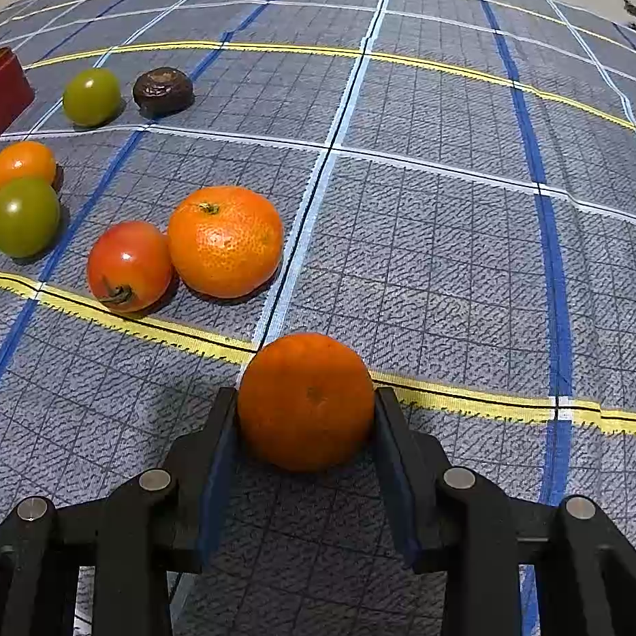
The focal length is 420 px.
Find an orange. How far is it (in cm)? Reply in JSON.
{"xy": [304, 391], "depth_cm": 10.2}
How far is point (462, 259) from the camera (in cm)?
15.6
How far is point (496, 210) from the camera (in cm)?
16.8
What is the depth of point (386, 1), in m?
0.317
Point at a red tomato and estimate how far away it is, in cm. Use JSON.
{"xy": [130, 271], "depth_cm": 13.0}
